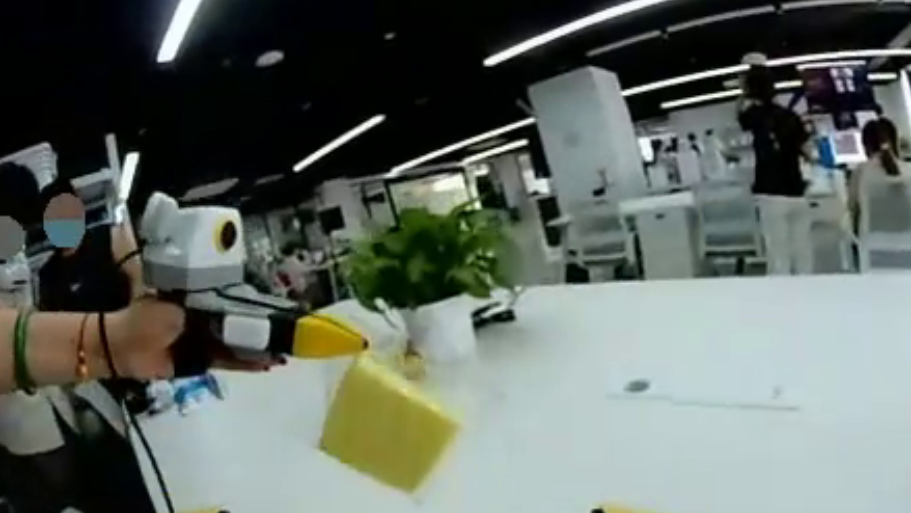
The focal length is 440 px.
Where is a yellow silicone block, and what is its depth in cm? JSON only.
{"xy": [387, 428], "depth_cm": 29.7}
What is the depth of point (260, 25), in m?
2.564
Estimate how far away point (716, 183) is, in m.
2.557
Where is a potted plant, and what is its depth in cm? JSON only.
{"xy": [436, 258], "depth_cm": 85.8}
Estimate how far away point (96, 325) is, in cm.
28.3
